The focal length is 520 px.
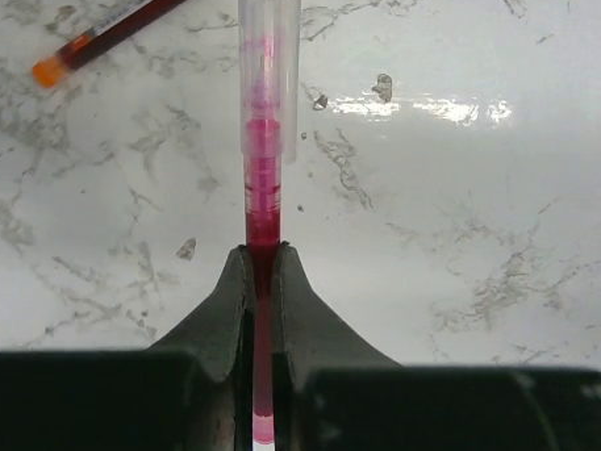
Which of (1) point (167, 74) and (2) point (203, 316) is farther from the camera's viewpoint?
(1) point (167, 74)

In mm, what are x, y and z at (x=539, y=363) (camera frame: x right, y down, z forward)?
(16, 9, 36)

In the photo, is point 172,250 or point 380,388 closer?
point 380,388

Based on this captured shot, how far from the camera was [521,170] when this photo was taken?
217 millimetres

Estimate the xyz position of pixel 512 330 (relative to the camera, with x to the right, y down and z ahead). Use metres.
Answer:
(0.100, 0.049, 0.252)

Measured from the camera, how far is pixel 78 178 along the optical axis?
20.1 cm

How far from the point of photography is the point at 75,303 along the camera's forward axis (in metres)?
0.225

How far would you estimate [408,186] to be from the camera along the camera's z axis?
216mm

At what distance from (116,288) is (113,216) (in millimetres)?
35

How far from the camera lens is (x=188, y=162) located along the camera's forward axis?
20.3 cm

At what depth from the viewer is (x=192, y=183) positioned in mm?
207

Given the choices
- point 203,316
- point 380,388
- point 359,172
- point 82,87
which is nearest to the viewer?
point 380,388

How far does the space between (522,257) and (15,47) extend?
225 mm

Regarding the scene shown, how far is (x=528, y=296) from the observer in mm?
244

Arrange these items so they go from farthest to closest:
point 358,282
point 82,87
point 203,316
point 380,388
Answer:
point 358,282 > point 82,87 > point 203,316 > point 380,388

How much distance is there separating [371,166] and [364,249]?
3.8cm

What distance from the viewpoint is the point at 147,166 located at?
0.662 ft

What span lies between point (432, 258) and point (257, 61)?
5.53 inches

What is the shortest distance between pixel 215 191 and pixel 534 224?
0.138m

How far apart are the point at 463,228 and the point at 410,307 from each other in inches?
1.72

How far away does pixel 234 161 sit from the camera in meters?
0.204

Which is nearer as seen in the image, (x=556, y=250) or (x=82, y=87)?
(x=82, y=87)

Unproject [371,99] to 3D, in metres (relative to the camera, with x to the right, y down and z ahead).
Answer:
(0.027, -0.049, 0.199)
